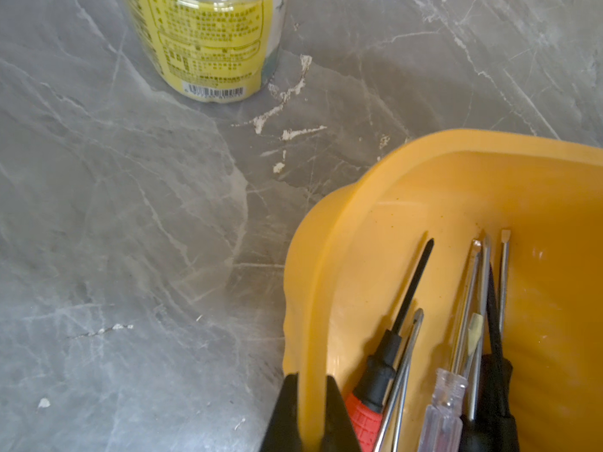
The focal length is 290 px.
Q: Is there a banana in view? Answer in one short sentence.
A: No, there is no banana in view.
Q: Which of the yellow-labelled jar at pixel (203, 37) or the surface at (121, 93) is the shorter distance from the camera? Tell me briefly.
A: The yellow-labelled jar at pixel (203, 37), I think.
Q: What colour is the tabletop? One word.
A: Grey
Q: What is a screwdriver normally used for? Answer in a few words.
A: Turning screws
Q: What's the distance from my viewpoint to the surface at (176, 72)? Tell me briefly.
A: Roughly 139 mm.
